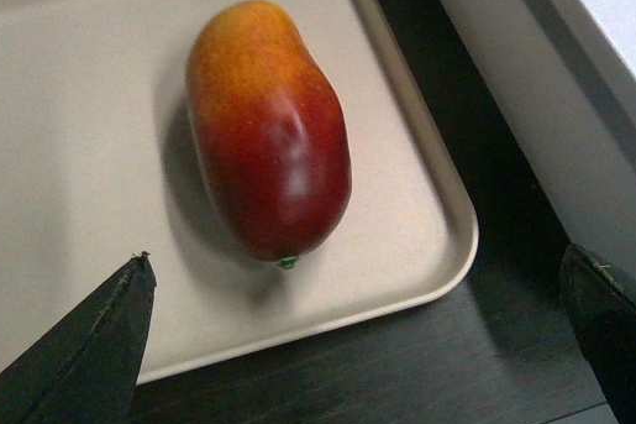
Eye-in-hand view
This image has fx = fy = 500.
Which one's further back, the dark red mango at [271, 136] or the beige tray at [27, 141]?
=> the beige tray
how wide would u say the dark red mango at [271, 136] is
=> 5.7 centimetres
